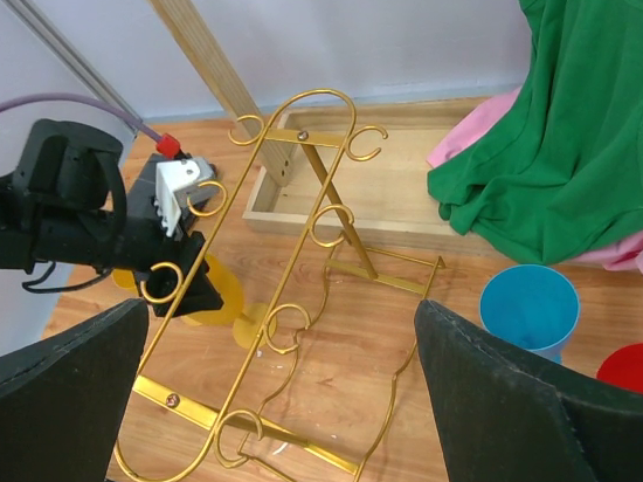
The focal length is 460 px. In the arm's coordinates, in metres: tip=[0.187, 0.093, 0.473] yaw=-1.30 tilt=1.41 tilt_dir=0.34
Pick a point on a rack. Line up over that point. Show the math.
Rack: at (213, 419)
Spot straight below the gripper: (441, 459)
Gap right in the picture ≈ -0.106 m
Gap up in the picture ≈ -0.004 m
Picture right, in the arm's axes = (cos(yaw), sin(yaw)) = (cos(-1.30), sin(-1.30)) = (0.267, -0.964)
Picture up, in the arm's axes = (-sin(yaw), cos(yaw)) = (0.964, 0.267)
Move = gap right × picture right + gap up × picture up = -0.106 × (0.267, -0.964) + (-0.004) × (0.964, 0.267) = (-0.032, 0.101) m
Goal = tip + move = (0.187, 0.093) + (-0.032, 0.101) = (0.155, 0.194) m
Distance to move = √((-0.032)² + 0.101²) = 0.106 m
Lined up to begin with (within 0.02 m)? 0.106 ≥ 0.02, so no
